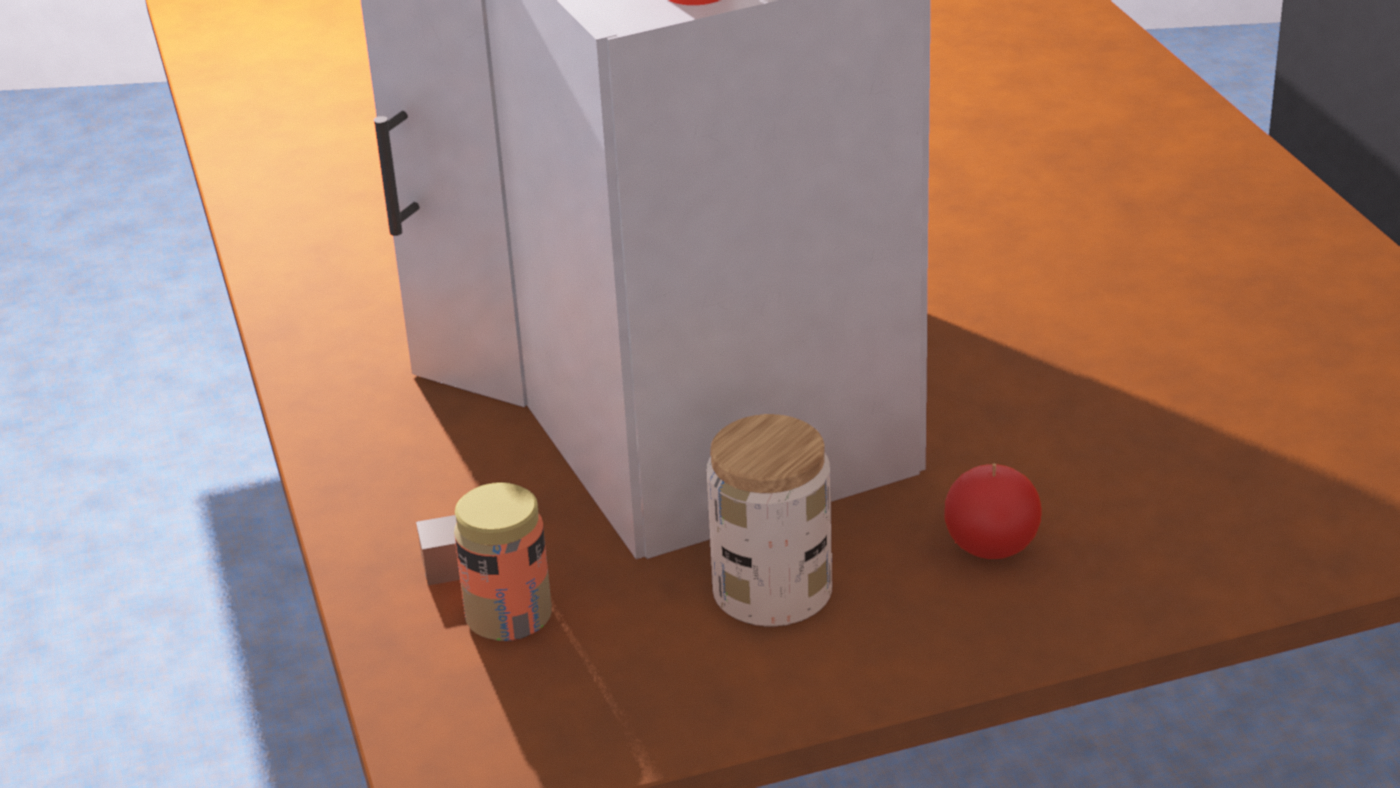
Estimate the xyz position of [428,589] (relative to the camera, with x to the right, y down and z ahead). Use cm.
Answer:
(-20.9, 15.0, 176.1)

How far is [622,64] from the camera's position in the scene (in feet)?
5.087

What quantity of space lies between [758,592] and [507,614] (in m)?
0.185

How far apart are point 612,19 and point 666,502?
394 millimetres

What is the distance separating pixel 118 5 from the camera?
4.335 meters

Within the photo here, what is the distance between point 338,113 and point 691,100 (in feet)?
3.107

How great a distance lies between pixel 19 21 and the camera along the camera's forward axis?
14.264 ft

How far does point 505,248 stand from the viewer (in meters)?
1.874

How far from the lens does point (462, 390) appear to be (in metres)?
1.991

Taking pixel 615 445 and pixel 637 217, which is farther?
pixel 615 445

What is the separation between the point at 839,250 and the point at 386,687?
464 millimetres

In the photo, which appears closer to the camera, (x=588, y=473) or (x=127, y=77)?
(x=588, y=473)

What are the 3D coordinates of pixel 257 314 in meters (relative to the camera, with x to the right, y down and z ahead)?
(-0.408, -0.073, 2.112)

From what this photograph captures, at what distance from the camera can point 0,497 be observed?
10.817ft

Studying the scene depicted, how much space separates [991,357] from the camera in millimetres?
1996

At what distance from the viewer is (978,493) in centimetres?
172.6

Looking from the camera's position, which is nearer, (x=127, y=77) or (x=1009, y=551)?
(x=1009, y=551)
